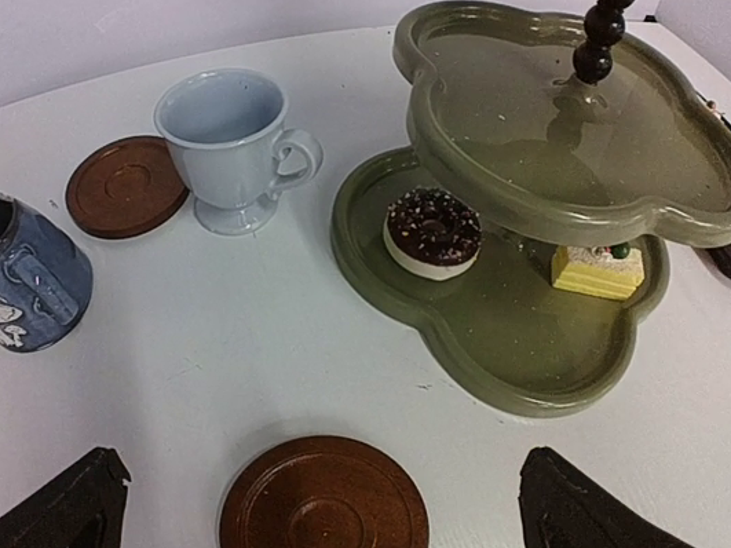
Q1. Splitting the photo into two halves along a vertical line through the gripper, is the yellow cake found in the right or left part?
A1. Right.

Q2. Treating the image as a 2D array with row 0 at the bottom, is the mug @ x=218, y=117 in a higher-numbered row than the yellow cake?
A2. Yes.

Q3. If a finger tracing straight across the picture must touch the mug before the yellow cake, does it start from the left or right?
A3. Left.

